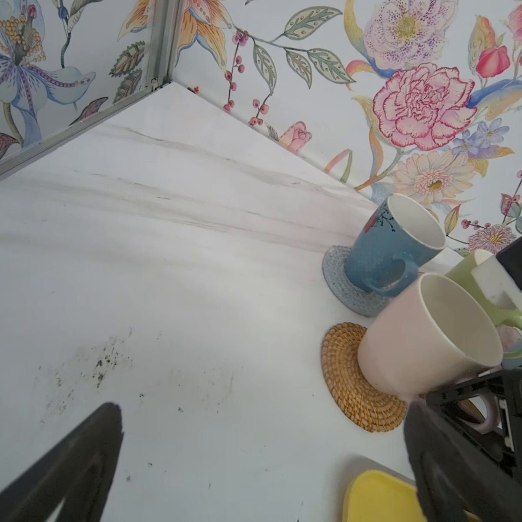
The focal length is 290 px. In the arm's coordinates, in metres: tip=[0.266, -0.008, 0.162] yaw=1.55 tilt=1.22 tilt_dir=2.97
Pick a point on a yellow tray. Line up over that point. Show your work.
Yellow tray: pixel (382, 499)
Going straight down, the gripper lands at: (174, 483)
Offset right in the picture ~ 0.172 m
Offset up in the picture ~ -0.006 m
Picture right, in the arm's axes = (cos(yaw), sin(yaw)) = (cos(1.55), sin(1.55)) = (0.021, 1.000)
Picture up, in the arm's axes = (-sin(yaw), cos(yaw)) = (-1.000, 0.021)
Move = offset right * picture right + offset up * picture up = 0.172 * (0.021, 1.000) + (-0.006) * (-1.000, 0.021) = (0.010, 0.172) m
Goal = tip + move = (0.266, -0.008) + (0.010, 0.172) = (0.276, 0.164) m
Length of the move = sqrt(0.010**2 + 0.172**2) = 0.172 m
Lined up already (within 0.02 m)? 0.172 >= 0.02, so no
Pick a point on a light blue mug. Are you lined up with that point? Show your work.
Light blue mug: pixel (402, 238)
Going straight down, the gripper lands at: (174, 483)
Offset right in the picture ~ 0.186 m
Offset up in the picture ~ 0.193 m
Picture right, in the arm's axes = (cos(yaw), sin(yaw)) = (cos(1.55), sin(1.55)) = (0.021, 1.000)
Picture up, in the arm's axes = (-sin(yaw), cos(yaw)) = (-1.000, 0.021)
Move = offset right * picture right + offset up * picture up = 0.186 * (0.021, 1.000) + 0.193 * (-1.000, 0.021) = (-0.189, 0.190) m
Goal = tip + move = (0.266, -0.008) + (-0.189, 0.190) = (0.077, 0.182) m
Length of the move = sqrt((-0.189)**2 + 0.190**2) = 0.268 m
Lined up (within 0.02 m)? 0.268 >= 0.02, so no
